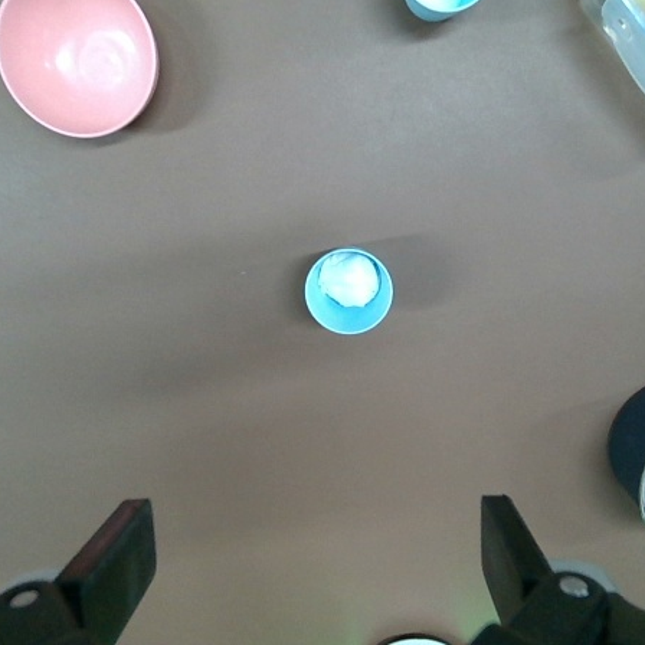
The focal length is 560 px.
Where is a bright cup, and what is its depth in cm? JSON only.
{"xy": [341, 320], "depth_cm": 54.4}
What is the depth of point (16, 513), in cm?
64.2
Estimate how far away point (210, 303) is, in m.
0.57
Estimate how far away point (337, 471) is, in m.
0.62
